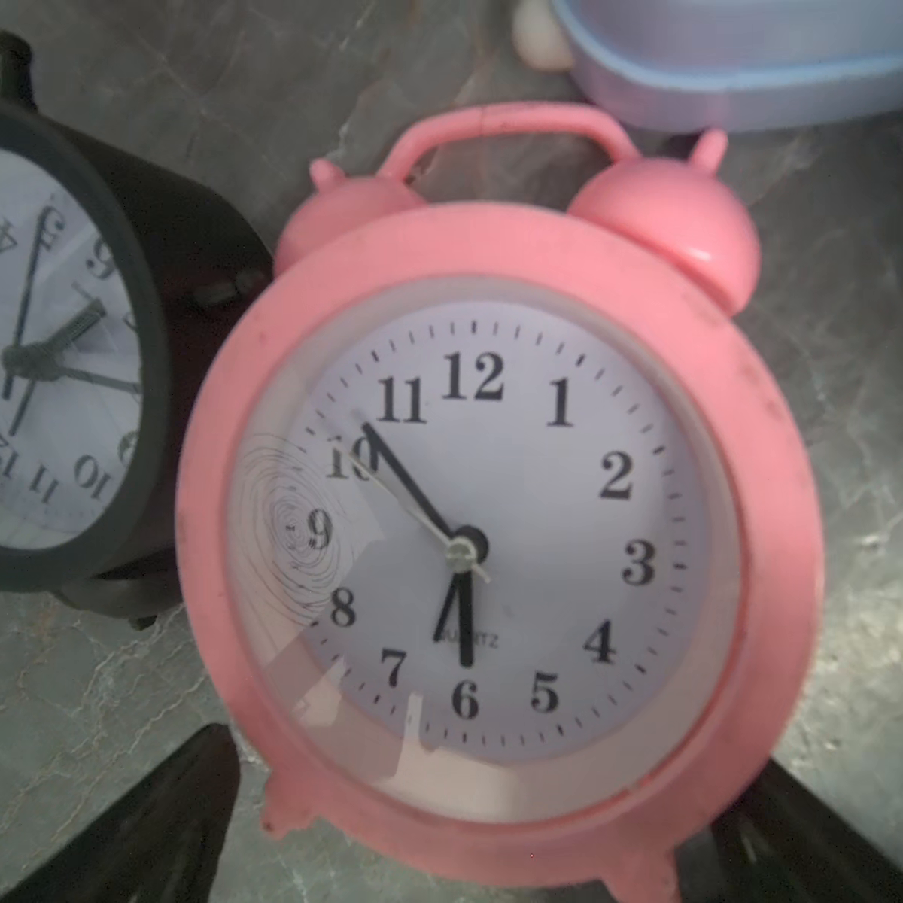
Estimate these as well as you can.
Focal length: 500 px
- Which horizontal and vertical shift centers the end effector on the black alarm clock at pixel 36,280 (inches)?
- 3.3 in left and 2.9 in up, then it's aligned.
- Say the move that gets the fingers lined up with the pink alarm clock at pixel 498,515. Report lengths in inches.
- You'd go 0.2 in right and 1.6 in up.
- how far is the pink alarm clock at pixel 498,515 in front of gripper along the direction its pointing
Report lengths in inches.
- Estimated 0.4 in.
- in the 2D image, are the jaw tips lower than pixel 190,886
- No.
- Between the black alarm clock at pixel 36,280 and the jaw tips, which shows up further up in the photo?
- In the photo, the black alarm clock at pixel 36,280 appears further up.
